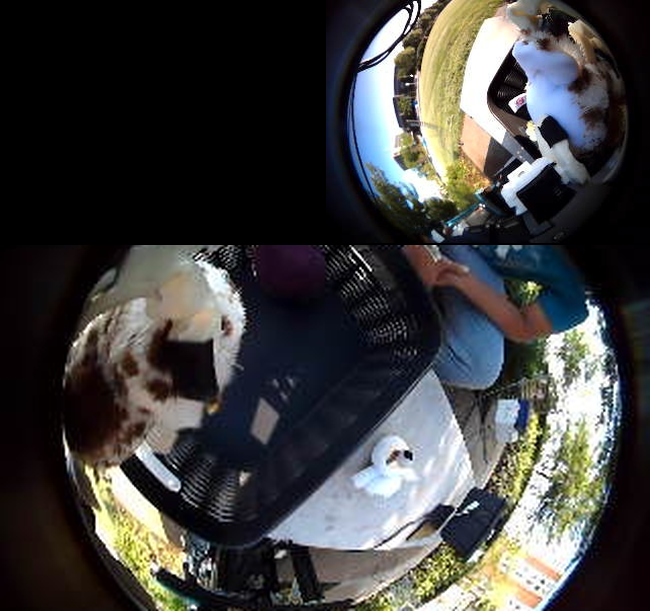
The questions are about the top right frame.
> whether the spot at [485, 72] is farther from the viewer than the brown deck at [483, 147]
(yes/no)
No
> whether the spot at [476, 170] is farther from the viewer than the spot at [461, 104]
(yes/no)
Yes
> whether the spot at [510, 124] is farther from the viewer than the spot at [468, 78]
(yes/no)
No
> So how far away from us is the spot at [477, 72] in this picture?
Around 0.33 metres
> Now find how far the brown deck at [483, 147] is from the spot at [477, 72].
Around 1.23 metres
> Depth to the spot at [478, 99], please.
Around 0.38 metres
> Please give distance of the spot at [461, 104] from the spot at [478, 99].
Around 0.18 metres
